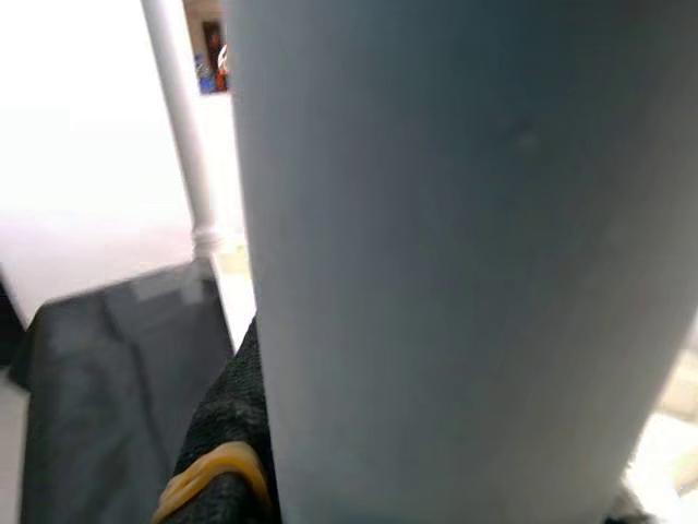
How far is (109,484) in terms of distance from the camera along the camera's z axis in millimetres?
263

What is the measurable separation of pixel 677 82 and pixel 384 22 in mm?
26

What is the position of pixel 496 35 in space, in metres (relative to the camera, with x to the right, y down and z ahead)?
(0.013, -0.019, 0.038)

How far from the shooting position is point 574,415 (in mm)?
54

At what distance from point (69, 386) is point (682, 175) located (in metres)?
0.403

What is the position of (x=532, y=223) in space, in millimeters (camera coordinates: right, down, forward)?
(18, -3, 43)

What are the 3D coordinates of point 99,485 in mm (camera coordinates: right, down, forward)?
(-148, 136, 263)

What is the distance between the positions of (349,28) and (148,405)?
1.115 ft

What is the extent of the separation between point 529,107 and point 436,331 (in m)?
0.025

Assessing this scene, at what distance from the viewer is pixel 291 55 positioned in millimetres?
45

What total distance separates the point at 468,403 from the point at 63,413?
1.161 feet

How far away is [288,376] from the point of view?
6.2 centimetres

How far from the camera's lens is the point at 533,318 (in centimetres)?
4.7

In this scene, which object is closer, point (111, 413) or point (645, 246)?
point (645, 246)

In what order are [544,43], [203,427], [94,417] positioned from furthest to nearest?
[94,417]
[203,427]
[544,43]

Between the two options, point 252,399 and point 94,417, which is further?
point 94,417

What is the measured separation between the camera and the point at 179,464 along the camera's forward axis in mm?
62

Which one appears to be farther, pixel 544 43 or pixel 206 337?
pixel 206 337

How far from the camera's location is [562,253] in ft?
0.146

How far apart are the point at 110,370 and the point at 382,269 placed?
1.236 ft

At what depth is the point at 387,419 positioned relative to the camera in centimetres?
5.5

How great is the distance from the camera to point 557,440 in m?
0.056

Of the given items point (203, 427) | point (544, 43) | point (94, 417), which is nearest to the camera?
point (544, 43)
